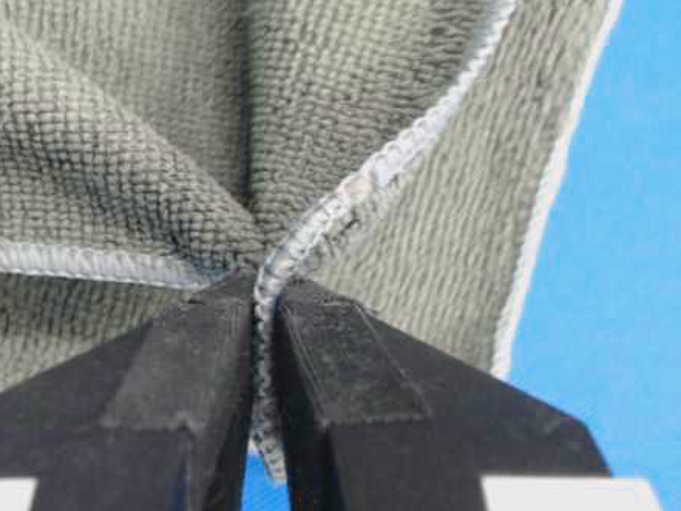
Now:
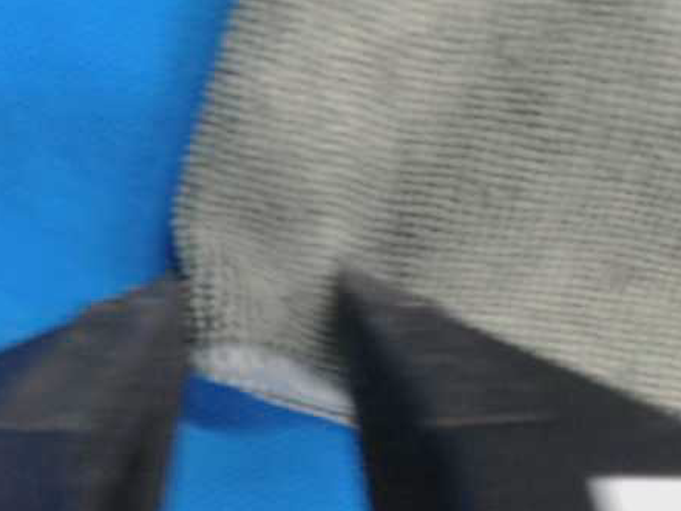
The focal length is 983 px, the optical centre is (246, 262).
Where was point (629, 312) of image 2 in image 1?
out of view
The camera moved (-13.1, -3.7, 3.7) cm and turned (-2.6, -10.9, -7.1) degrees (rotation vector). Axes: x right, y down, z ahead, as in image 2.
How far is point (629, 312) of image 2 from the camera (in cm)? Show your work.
Same point in image 1: out of view, so can't triangulate
Depth ≈ 17.1 cm
